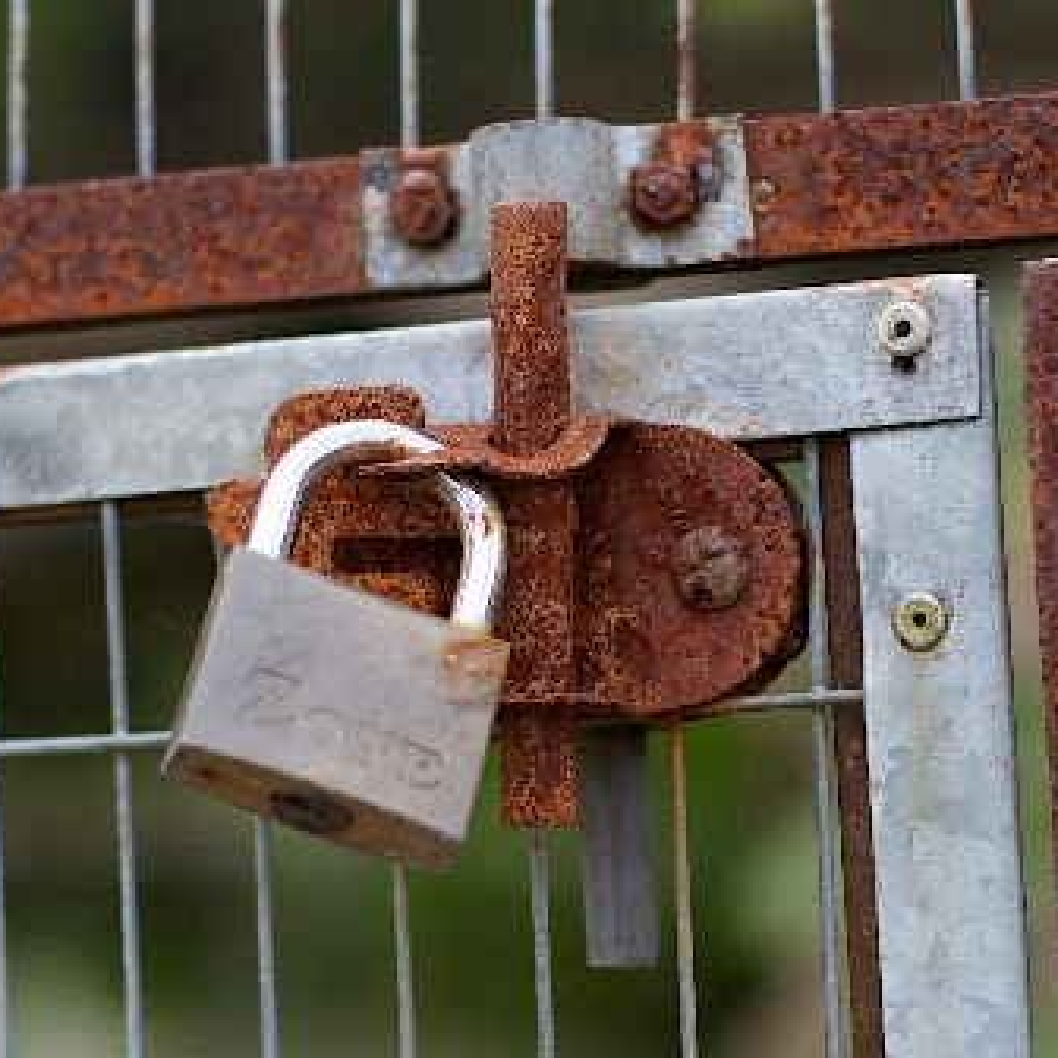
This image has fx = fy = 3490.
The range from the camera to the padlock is 0.576 meters.
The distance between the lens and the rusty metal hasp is 0.638 meters.
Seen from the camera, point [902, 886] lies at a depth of 0.630 meters.
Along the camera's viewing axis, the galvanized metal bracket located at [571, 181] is 0.655 meters out.
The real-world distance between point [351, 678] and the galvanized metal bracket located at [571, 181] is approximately 0.128 meters.
